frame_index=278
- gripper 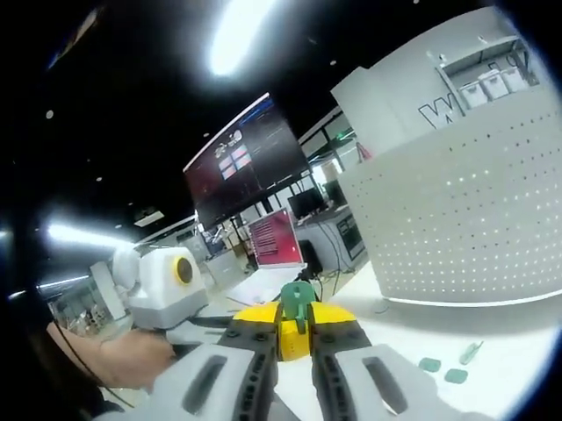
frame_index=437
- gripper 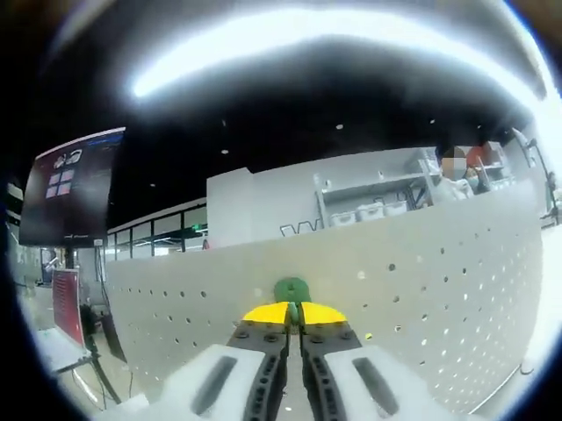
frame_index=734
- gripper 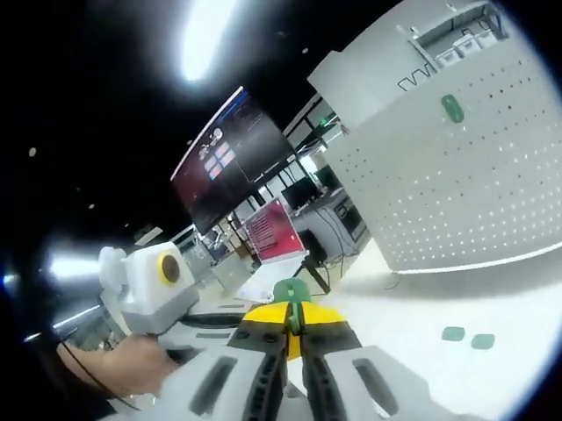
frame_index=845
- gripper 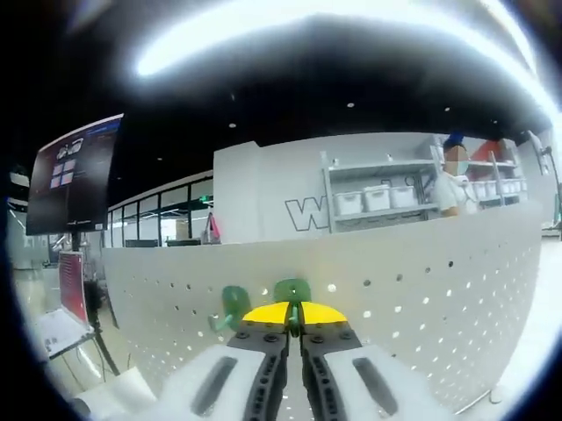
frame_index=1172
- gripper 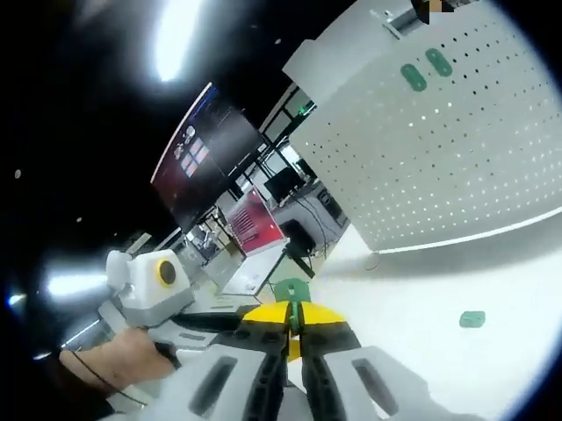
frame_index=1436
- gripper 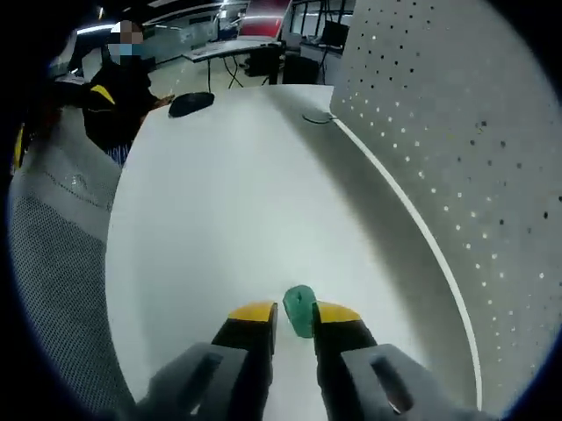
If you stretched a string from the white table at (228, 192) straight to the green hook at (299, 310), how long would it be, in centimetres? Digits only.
13.7
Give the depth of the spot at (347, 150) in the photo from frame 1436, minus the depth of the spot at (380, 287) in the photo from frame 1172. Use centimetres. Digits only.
-9.4
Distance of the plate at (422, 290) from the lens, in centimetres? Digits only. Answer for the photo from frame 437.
11.1
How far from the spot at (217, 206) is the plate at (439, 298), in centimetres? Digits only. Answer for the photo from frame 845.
290.0
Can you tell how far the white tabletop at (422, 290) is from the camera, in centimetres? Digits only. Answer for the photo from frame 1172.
26.6
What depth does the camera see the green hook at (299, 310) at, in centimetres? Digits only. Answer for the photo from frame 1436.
13.0
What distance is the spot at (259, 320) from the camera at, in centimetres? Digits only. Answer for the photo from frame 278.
7.7
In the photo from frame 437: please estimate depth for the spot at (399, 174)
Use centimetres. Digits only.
266.6
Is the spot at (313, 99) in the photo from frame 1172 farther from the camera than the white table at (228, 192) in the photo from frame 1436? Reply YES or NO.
YES.
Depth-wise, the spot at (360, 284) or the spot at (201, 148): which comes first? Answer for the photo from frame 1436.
spot at (360, 284)
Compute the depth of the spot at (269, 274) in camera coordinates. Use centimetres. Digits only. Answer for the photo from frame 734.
76.1
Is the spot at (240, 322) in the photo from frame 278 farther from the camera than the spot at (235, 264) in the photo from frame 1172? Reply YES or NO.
NO.
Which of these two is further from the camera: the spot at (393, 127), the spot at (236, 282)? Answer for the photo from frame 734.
spot at (236, 282)
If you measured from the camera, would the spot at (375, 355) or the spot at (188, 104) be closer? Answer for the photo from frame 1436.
spot at (375, 355)
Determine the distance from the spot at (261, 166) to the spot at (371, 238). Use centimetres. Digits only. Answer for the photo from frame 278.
45.4
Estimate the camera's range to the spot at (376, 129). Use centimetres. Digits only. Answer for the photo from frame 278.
235.7
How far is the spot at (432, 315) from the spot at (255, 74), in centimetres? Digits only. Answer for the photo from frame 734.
288.5
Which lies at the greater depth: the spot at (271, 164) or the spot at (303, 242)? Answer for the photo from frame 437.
spot at (271, 164)
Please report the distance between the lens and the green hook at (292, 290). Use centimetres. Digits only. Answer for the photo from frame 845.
12.2
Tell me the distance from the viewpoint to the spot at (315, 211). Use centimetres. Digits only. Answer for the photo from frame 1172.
255.9
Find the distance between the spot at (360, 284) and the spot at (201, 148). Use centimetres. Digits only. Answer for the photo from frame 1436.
26.0
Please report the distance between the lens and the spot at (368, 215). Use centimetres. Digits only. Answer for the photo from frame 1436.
19.9
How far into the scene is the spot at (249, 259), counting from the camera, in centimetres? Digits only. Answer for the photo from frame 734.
455.1
